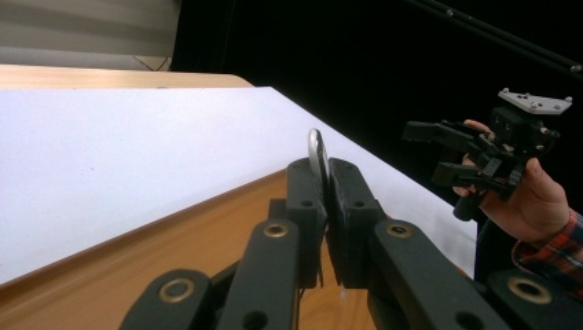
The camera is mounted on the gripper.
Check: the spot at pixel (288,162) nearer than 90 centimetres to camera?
Yes
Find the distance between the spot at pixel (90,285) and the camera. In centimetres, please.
Looks like 18.3 centimetres.
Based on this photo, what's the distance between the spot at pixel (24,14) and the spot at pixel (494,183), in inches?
Roughly 61.4 inches in a straight line.
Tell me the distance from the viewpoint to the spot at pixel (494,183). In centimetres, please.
Looks like 30.3 centimetres.
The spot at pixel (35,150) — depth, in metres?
Approximately 0.255 metres.
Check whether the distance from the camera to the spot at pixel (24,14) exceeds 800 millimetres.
Yes
